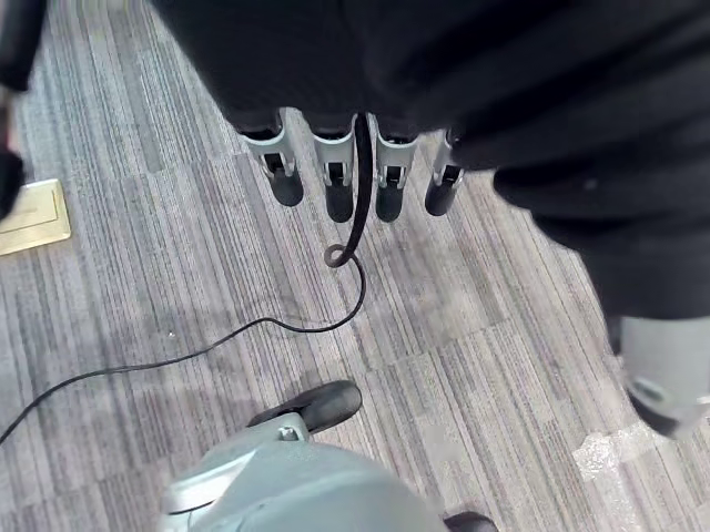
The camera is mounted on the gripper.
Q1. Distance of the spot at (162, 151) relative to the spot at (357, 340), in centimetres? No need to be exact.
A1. approx. 49 centimetres

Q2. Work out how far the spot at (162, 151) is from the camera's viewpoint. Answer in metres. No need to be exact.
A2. approx. 0.63 metres

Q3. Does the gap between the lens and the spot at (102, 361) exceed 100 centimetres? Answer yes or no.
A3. no

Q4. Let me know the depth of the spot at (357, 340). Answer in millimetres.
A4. approx. 603 millimetres

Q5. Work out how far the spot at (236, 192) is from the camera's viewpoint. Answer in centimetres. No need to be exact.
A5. approx. 63 centimetres

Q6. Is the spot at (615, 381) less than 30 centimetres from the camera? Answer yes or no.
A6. no

